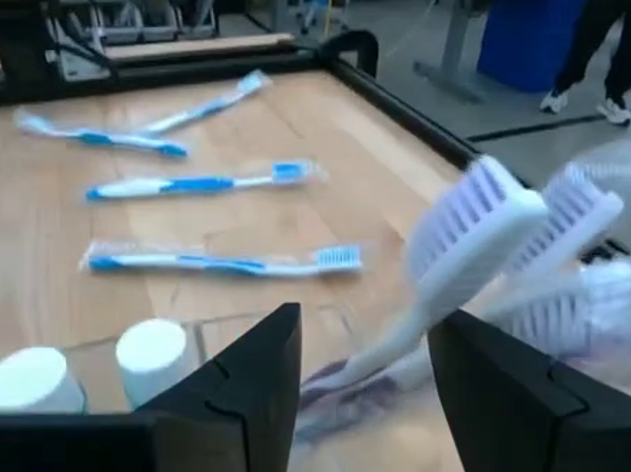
Should you shift left or right to be lined up with the toothbrush near (x=291, y=173)?
Left
How far ahead of the fingertips, in the direction they point, is the toothbrush near (x=291, y=173)?
31.3 centimeters
